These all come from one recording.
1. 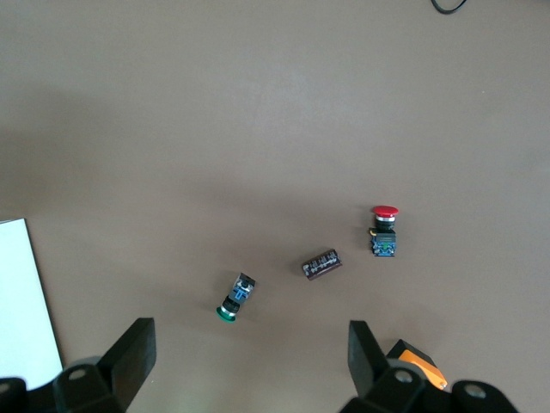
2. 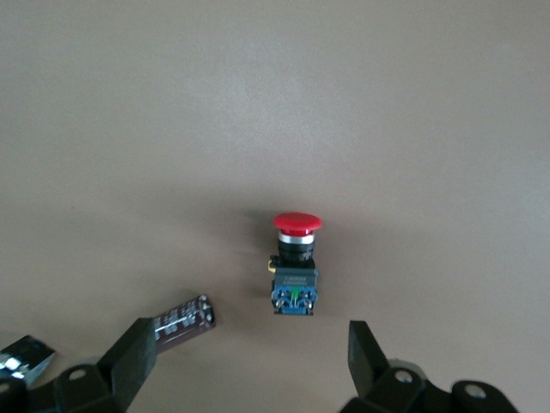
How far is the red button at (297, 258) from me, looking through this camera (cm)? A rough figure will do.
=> 26 centimeters.
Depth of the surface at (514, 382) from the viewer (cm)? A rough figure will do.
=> 31 centimeters.
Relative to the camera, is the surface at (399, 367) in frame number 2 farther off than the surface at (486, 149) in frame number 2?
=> Nope.
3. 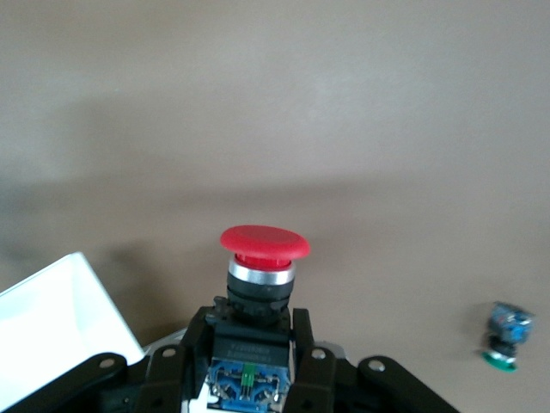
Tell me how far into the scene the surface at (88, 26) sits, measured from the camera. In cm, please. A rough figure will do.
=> 42 centimeters.
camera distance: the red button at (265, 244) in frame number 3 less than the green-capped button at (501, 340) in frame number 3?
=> Yep.
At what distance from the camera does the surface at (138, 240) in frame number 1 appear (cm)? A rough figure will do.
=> 58 centimeters.
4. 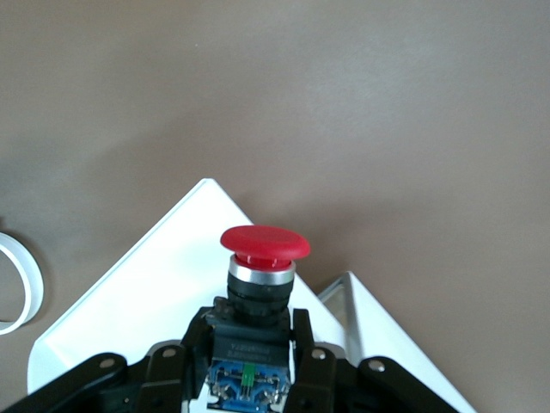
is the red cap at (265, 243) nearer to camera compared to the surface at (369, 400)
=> Nope.
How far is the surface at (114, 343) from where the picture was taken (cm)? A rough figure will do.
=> 33 centimeters.
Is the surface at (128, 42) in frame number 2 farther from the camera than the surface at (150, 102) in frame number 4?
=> Nope.
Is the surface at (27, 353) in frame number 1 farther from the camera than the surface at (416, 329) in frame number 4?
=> Yep.
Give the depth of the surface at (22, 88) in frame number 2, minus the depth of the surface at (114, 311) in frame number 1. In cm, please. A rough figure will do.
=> -34 centimeters.
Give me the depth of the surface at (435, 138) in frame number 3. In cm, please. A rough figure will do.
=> 40 centimeters.
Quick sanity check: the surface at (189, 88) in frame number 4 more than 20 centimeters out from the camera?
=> Yep.
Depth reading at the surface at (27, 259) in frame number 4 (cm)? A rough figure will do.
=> 49 centimeters.
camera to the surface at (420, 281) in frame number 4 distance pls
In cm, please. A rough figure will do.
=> 42 centimeters.
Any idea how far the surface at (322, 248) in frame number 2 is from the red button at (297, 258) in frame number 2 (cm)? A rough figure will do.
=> 3 centimeters.
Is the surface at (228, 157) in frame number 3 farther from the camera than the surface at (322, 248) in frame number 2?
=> Yep.
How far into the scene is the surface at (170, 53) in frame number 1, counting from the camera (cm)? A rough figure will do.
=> 52 centimeters.
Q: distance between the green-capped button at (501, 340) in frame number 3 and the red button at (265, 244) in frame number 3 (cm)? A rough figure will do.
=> 43 centimeters.
